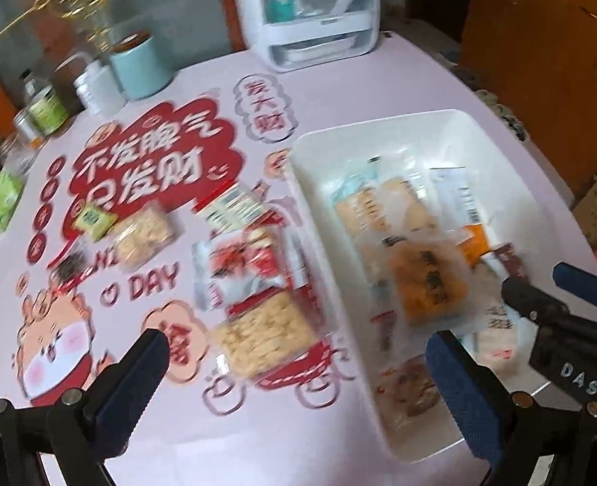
**Question:** Give me the range from the camera to the smaller cracker pack at <145, 234>. Reply in plain English.
**Answer:** The smaller cracker pack at <145, 234> appears at a camera distance of 13.4 in.

**Question:** Do you think the teal cup at <140, 67> or the red-and-white pack at <242, 277> is closer to the camera? Reply in plain English.
**Answer:** Of the teal cup at <140, 67> and the red-and-white pack at <242, 277>, nearest the camera position is the red-and-white pack.

**Question:** Looking at this photo, what's the depth of the small green pack at <95, 219>? Reply in plain English.
**Answer:** Measured from the camera, the small green pack at <95, 219> is 14.6 in away.

**Question:** From where the camera is, is the white squeeze bottle at <95, 90> the more distant one compared to the orange cracker pack at <428, 289>? (Y/N)
**Answer:** Y

**Question:** between the white bin at <470, 127> and the spot at <181, 165> which is further from camera
Reply in plain English.
**Answer:** Between the white bin at <470, 127> and the spot at <181, 165>, the one lying at greater depth is the spot at <181, 165>.

**Question:** Tell me the distance from the viewpoint to the spot at <162, 140>. Reply in plain English.
**Answer:** The image puts the spot at <162, 140> at a depth of 18.3 in.

